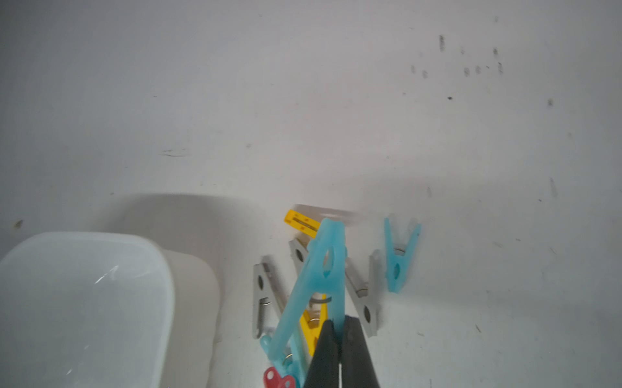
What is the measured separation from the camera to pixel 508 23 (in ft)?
0.789

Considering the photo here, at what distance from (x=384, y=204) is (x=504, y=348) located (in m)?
0.134

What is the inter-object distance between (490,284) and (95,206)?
39.9 cm

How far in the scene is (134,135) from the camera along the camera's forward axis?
26.2 centimetres

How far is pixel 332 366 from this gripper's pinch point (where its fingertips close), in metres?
0.031

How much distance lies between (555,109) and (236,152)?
322 millimetres

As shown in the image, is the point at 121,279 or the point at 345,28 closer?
the point at 121,279

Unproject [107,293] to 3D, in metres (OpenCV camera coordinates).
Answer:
(-0.207, 0.086, 0.212)

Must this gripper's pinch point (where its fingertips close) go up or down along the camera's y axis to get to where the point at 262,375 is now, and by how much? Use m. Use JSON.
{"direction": "down", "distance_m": 0.083}

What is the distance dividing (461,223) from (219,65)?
1.053ft

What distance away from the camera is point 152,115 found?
0.267 metres

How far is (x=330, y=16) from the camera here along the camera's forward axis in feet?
0.903

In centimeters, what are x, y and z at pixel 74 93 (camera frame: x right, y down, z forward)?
(-33.0, -13.3, 29.4)

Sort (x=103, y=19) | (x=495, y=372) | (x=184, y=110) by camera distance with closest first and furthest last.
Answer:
(x=495, y=372) → (x=184, y=110) → (x=103, y=19)

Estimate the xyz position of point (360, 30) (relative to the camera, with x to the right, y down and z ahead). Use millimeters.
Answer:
(51, -191, 264)

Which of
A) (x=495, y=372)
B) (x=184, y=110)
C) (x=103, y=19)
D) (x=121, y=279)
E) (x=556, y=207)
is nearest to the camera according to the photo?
(x=495, y=372)

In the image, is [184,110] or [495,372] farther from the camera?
[184,110]

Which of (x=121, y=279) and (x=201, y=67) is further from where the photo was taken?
(x=201, y=67)

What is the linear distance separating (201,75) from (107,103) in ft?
0.428

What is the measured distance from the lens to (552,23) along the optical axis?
0.234 metres

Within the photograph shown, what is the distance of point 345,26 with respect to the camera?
268 millimetres

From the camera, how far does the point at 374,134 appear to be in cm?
22.5

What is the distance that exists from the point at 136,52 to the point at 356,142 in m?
0.330

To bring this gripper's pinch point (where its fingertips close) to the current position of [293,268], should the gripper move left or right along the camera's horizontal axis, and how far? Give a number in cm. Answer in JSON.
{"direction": "left", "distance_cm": 2.8}

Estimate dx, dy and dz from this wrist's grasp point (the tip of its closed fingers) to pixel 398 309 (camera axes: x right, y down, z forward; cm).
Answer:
(6.1, 3.4, 8.5)

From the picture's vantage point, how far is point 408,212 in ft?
0.657

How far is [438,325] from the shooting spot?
0.570ft
